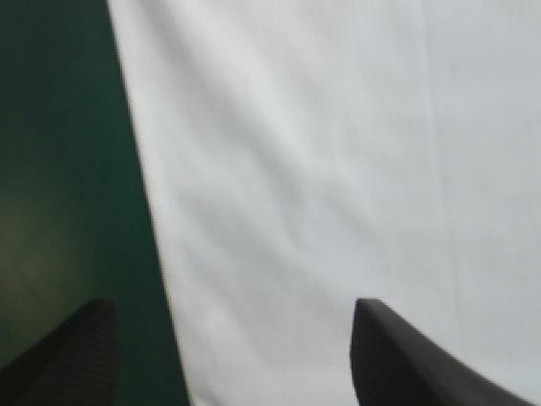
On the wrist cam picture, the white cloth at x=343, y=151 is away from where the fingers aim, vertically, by 1.9 cm up.
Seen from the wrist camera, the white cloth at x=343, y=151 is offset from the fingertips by 4.9 cm right.
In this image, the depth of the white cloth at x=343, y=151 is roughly 21.6 cm.
